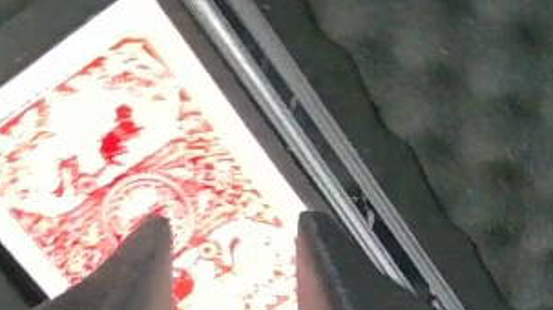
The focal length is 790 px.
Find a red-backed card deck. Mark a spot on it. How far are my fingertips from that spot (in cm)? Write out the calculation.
Where the fingertips would meet: at (234, 226), depth ≈ 14.9 cm
Red-backed card deck: at (110, 139), depth ≈ 18.9 cm
Forward = object depth - fingertip depth = 18.9 - 14.9 = 4.0 cm
Right of the fingertips ≈ -3.0 cm
Down from the fingertips ≈ -1.6 cm
Total distance = sqrt(forward^2 + right^2 + down^2) = sqrt(4.0^2 + (-3.0)^2 + (-1.6)^2) = 5.2 cm
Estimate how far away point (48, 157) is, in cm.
18.9
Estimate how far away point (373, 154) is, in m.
0.21
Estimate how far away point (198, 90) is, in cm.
18.8
